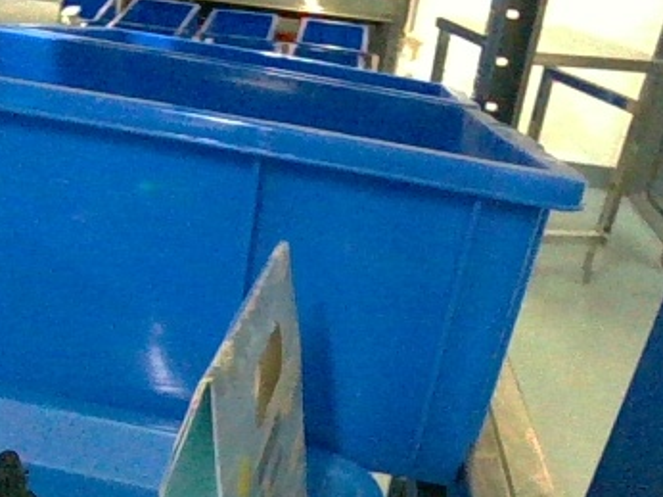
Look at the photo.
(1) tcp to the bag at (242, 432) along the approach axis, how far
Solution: Looks like 7.0 centimetres.
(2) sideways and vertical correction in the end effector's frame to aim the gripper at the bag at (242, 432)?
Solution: Go 2.0 centimetres to the left and 5.0 centimetres down.
